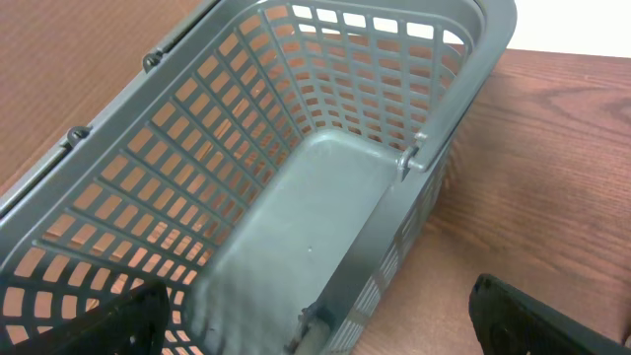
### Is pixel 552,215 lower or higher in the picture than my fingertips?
higher

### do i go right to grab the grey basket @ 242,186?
no

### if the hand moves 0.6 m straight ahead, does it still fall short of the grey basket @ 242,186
no

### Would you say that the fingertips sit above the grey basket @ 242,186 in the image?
no

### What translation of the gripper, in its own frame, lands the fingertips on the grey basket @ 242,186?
0.111 m left, 0.143 m down, 0.341 m forward

